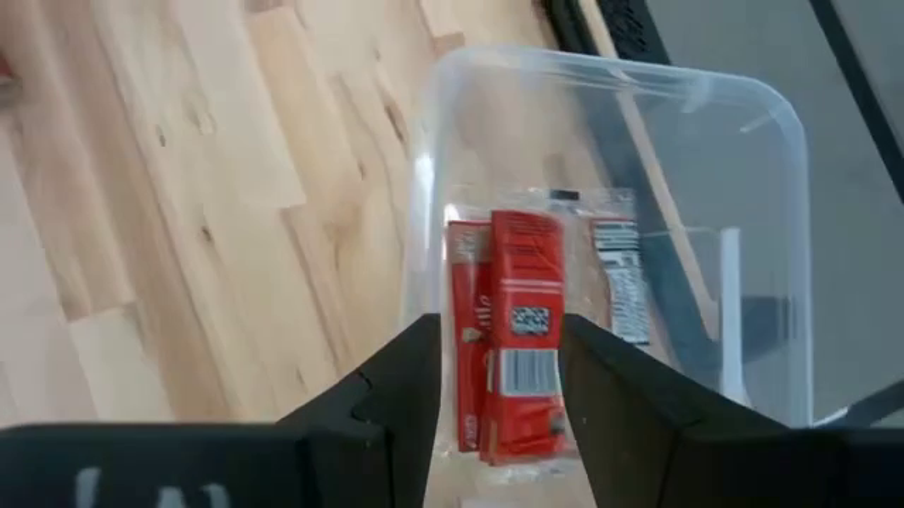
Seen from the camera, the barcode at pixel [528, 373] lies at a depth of 27.5 centimeters.
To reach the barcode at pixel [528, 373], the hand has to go right.
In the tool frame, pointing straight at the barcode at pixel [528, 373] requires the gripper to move down.
